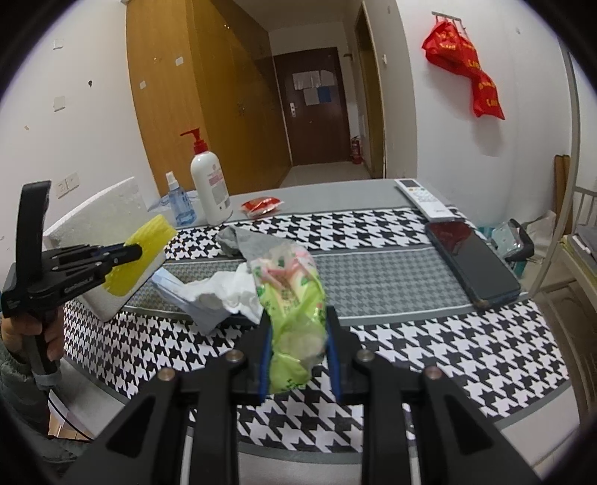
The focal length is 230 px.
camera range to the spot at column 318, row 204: 44cm.
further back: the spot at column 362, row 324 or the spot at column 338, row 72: The spot at column 338, row 72.
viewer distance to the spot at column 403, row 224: 33cm.
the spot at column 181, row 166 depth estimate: 141cm.
